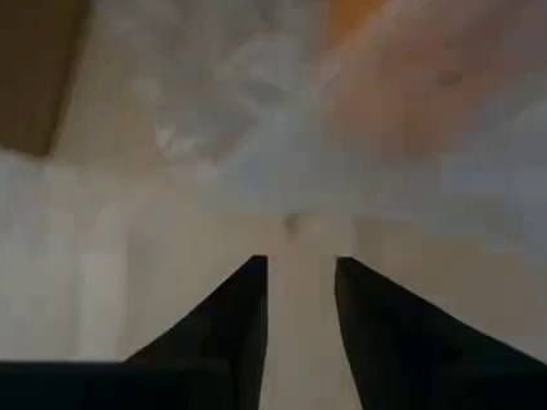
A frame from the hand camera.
Input: Determine whether the spot at 192,296 or the spot at 506,27 is closer to the camera.
Output: Looks like the spot at 506,27.
Input: The spot at 455,21 is how far from the camera? Give it in inches.
Output: I'd say 9.7 inches.
Input: How far does the spot at 129,307 sit from the spot at 506,27? Give it in inches.
Output: Roughly 12.0 inches in a straight line.
Input: distance camera the spot at 289,265
Give it in inches.
Output: Looks like 10.3 inches.
Input: quick q: the spot at 129,307 under 6.4 inches from the cam?
Output: Nope
Input: How far from the spot at 192,296 is the spot at 546,15? Give it in inches.
Output: About 10.6 inches apart.
Input: depth from camera for the spot at 136,291
Give it in inches.
Output: Somewhere near 12.0 inches.
